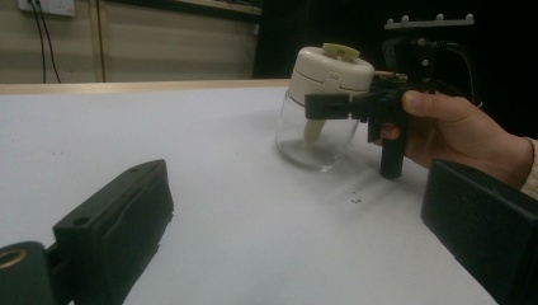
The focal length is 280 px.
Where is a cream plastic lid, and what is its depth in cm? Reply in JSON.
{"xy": [331, 71], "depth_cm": 24.5}
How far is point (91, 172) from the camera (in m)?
0.223
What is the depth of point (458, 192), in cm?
7.9
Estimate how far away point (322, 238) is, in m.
0.212
